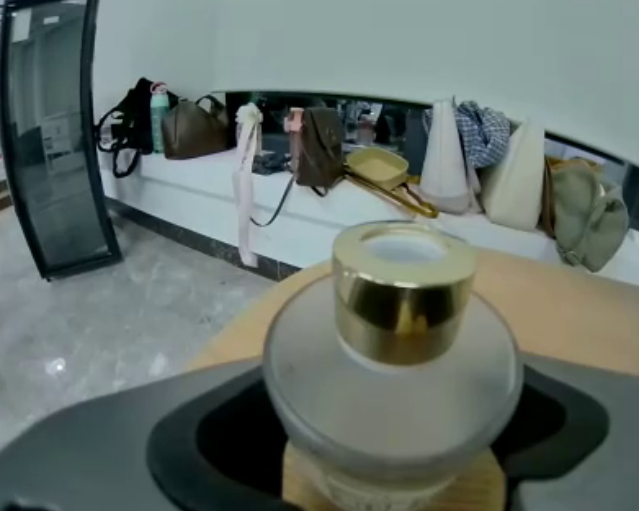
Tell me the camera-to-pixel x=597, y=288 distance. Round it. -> 17 centimeters
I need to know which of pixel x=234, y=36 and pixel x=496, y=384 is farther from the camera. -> pixel x=234, y=36
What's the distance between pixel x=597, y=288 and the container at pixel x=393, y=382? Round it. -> 30 centimeters
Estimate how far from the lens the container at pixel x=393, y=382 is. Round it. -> 7 centimeters
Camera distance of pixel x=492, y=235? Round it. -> 47 centimeters
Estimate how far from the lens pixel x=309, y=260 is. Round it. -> 77 centimeters
